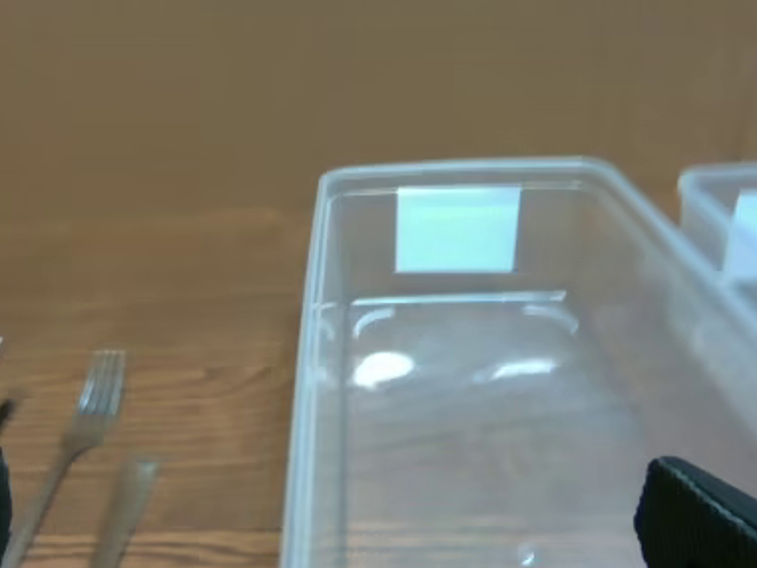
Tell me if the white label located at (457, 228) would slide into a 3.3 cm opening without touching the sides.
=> No
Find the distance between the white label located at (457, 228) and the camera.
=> Approximately 0.435 m
